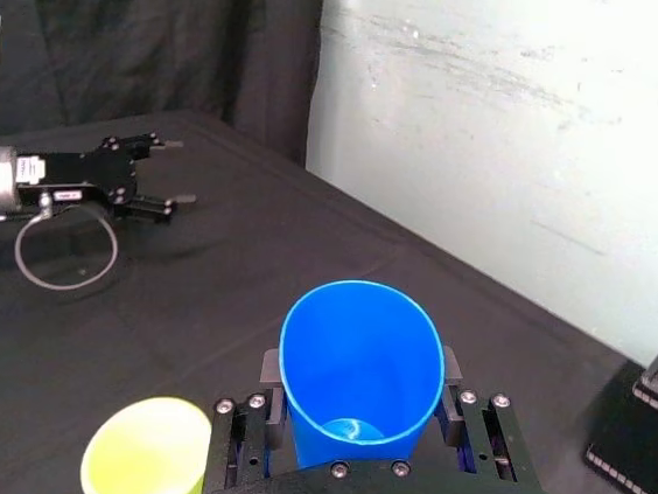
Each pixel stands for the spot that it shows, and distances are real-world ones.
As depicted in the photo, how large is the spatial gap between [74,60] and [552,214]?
2.643 feet

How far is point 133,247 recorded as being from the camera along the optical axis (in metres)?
0.517

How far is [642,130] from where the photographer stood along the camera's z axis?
1.932 ft

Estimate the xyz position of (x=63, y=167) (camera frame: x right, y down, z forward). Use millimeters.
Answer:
(-239, -72, 411)

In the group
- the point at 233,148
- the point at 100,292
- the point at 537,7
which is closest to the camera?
the point at 100,292

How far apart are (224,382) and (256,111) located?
0.719 metres

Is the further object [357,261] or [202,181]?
[202,181]

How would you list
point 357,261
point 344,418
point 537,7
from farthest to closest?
point 537,7 → point 357,261 → point 344,418

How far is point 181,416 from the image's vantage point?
26.0 centimetres

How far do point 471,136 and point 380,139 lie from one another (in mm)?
218

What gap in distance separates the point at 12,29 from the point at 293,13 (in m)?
0.447

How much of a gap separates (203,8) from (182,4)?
0.038 metres

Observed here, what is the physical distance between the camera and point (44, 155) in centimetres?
41.4

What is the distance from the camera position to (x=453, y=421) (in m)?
0.153

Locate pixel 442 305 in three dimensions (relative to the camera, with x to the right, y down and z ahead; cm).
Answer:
(11.9, 6.1, 48.2)

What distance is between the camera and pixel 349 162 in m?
1.048

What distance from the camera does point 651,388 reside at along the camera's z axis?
288 mm

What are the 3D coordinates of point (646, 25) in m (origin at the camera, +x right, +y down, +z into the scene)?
(0.385, -0.269, 0.551)

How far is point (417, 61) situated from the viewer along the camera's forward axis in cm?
82.1

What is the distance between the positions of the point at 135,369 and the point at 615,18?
0.680 m

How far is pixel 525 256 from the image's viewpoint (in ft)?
2.543

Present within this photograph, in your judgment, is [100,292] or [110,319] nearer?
[110,319]

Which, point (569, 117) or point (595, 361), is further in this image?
point (569, 117)
